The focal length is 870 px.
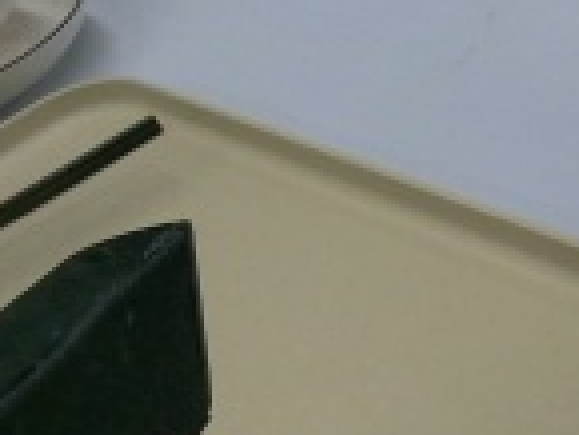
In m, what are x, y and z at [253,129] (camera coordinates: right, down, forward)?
(-0.012, -0.035, 0.354)

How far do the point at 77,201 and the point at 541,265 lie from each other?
0.618 feet

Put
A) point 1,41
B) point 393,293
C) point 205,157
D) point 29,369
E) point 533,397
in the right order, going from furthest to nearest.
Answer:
point 1,41 → point 205,157 → point 393,293 → point 533,397 → point 29,369

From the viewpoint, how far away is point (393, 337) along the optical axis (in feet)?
0.862

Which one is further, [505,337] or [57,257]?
[57,257]

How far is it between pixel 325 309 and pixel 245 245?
48 mm

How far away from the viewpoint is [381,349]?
26.2cm

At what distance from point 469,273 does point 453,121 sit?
0.291 feet

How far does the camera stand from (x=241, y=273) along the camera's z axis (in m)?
0.305

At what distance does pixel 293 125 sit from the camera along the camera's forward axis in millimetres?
369

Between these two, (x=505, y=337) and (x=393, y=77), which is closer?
(x=505, y=337)

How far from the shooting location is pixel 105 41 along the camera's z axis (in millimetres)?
474

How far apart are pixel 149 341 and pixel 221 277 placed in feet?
0.732

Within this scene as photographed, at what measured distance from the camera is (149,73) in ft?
1.426

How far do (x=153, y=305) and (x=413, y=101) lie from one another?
28.7 cm

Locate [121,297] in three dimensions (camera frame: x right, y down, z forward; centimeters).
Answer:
(-1.4, 0.7, 8.1)

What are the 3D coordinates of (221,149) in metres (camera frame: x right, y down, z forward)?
(-0.025, -0.027, 0.366)

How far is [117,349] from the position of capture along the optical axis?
3.15 inches

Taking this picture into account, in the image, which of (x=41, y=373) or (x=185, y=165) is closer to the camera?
(x=41, y=373)

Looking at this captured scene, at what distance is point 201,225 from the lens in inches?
13.09

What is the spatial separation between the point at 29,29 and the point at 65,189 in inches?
5.12

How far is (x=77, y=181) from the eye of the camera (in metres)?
0.365

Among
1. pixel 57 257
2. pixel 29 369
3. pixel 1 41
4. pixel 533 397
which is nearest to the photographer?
pixel 29 369
